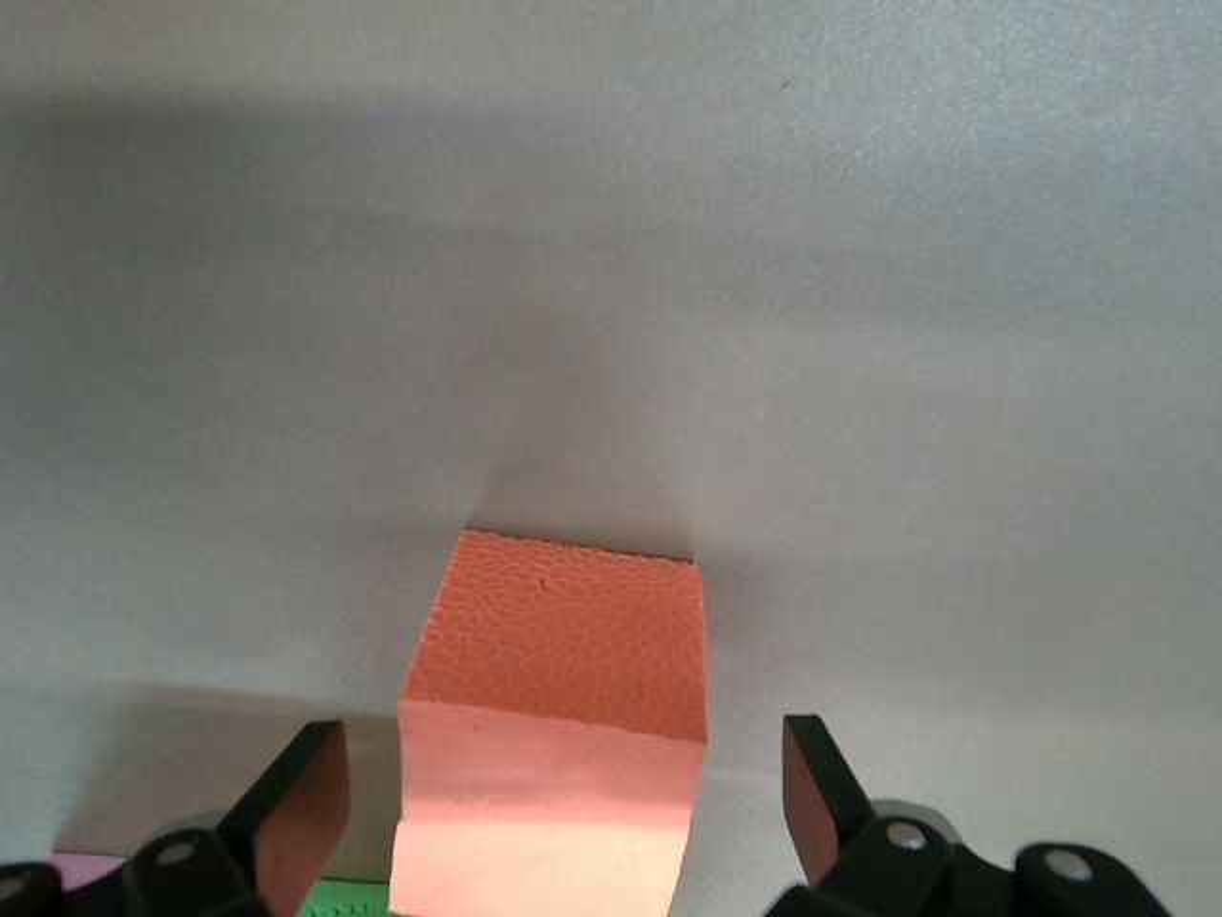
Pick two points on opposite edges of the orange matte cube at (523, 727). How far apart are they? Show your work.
Actual size ≈ 5.5 cm
Edge pixels: (400, 721), (705, 738)
Size in pixels = √((705 - 400)² + (738 - 721)²) = 305 px
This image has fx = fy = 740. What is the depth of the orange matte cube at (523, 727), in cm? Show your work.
Distance from the camera = focal length × actual size / size in pixels = 740 × 5.5 / 305 = 13.3 cm
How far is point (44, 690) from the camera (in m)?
0.206
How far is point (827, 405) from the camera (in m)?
0.170
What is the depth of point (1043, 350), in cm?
16.4
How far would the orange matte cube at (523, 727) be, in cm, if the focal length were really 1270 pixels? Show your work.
Distance from the camera = focal length × actual size / size in pixels = 1270 × 5.5 / 305 = 22.9 cm
